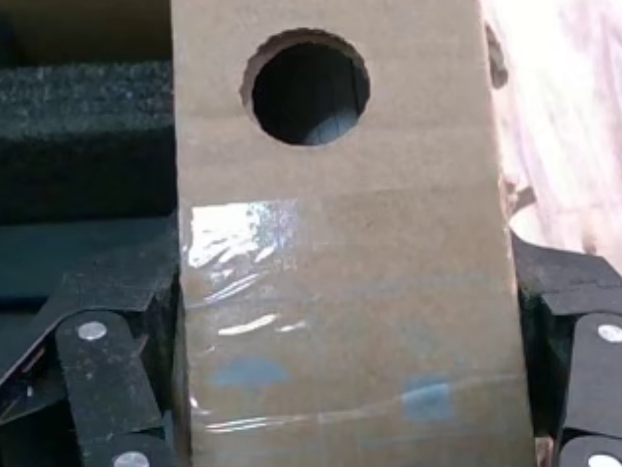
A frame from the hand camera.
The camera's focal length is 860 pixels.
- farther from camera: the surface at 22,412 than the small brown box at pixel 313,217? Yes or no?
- no
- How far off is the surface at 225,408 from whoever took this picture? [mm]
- The z-distance from the camera to the surface at 225,408 is 127 millimetres.
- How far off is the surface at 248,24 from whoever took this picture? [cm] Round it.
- From the viewpoint of this photo, the surface at 248,24 is 13 centimetres away.
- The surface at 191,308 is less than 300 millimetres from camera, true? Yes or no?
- yes
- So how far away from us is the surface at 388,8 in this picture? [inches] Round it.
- The range from the camera to the surface at 388,8 is 5 inches.
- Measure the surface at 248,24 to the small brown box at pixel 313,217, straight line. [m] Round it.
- The surface at 248,24 and the small brown box at pixel 313,217 are 0.03 metres apart.
